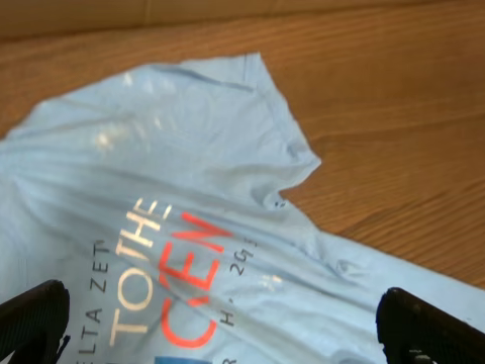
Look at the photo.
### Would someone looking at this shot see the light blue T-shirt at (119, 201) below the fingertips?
no

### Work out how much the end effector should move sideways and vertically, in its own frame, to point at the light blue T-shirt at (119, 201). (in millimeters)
100mm left, 82mm down

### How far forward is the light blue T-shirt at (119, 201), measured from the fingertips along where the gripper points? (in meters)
~0.203m

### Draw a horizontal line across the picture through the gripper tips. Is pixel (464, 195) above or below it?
above

